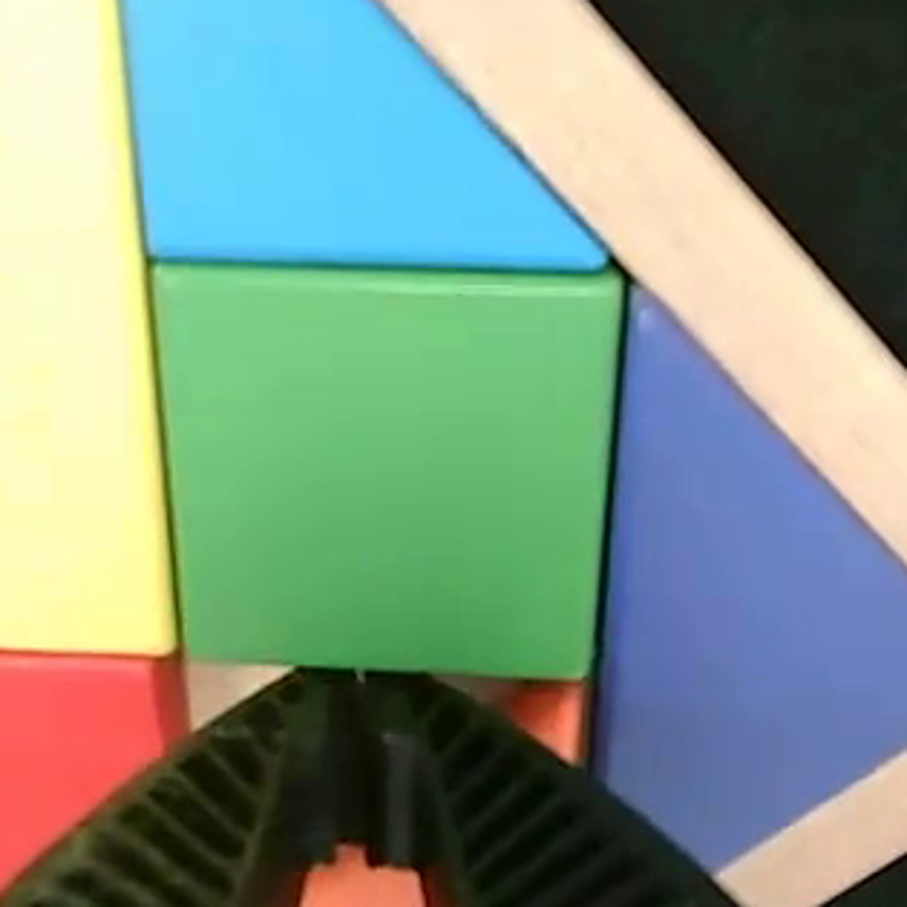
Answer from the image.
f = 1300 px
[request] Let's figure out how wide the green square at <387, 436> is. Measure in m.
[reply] 0.039
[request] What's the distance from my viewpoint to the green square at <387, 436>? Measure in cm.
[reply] 11.5
